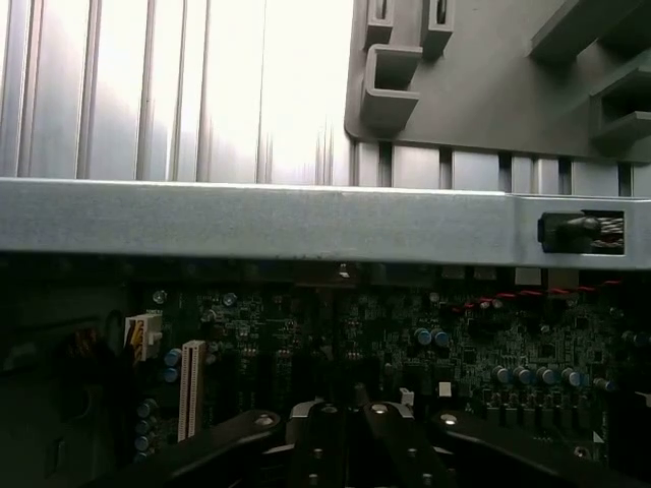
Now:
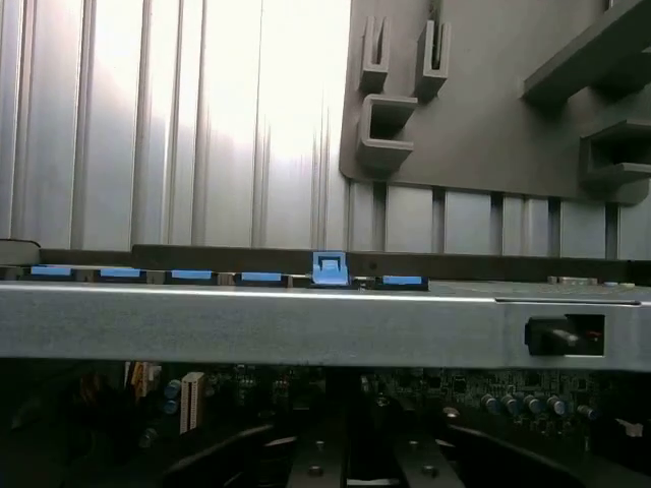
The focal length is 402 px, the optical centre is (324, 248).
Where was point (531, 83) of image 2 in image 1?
[538, 40]
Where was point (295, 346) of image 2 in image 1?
[293, 239]
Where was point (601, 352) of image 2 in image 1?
[621, 251]
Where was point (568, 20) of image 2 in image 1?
out of view
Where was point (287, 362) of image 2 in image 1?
[285, 256]
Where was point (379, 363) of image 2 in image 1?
[383, 258]
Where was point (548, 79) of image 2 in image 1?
[558, 33]
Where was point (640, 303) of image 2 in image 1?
out of view
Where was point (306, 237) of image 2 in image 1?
hidden
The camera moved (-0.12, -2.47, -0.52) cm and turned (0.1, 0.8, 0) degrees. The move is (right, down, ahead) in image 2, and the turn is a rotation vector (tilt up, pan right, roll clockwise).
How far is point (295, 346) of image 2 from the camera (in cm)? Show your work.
Match in image 1: (293, 239)
Lens distortion: small
With the camera's turn undone = (293, 239) rotated by (-0.1, -0.8, 0) degrees = (287, 240)
Disparity in y = 240 − 346 = -106 px
Pixels from centre = 240 − 248 = -8 px
Depth = (focal length × move down − pixels from centre × move ahead) ÷ disparity = (402 × (-2.47) − (-8) × (-0.52)) ÷ (-106) = (-992.94 − 4.16) ÷ (-106) = -997.1 ÷ (-106) = 9.4 cm
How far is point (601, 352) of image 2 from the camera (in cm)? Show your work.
Match in image 1: (621, 251)
Lens distortion: small
With the camera's turn undone = (621, 251) rotated by (-0.1, -0.8, 0) degrees = (612, 252)
Disparity in y = 252 − 352 = -100 px
Pixels from centre = 252 − 248 = 4 px
Depth = (focal length × move down − pixels from centre × move ahead) ÷ disparity = (402 × (-2.47) − 4 × (-0.52)) ÷ (-100) = (-992.94 − (-2.08)) ÷ (-100) = -990.86 ÷ (-100) = 9.9 cm
